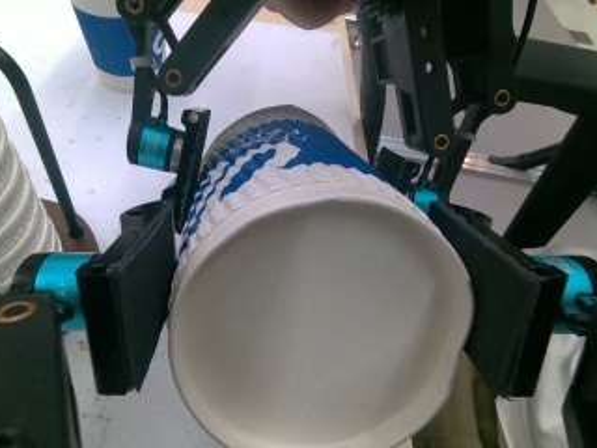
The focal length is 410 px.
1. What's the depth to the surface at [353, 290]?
7.6 cm
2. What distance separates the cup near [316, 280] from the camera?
7.4 cm
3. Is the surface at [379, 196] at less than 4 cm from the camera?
no
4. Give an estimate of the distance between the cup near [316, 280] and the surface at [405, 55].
8.6 cm
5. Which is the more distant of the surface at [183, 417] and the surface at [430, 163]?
the surface at [183, 417]
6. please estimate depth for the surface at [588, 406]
6.9 cm
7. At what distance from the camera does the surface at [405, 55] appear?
12.7 cm
